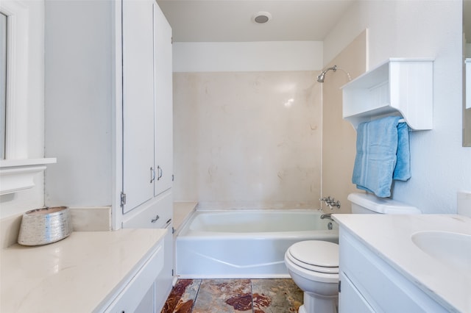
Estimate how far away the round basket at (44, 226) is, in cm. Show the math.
Edge pixels: (20, 226), (71, 226)
True span ≈ 18.4 cm
Span in pixels = 71 − 20 = 51 px
Focal length ≈ 200 px
Distance from the camera = focal length × true span / span in pixels = 200 × 18.4 / 51 = 72.2 cm
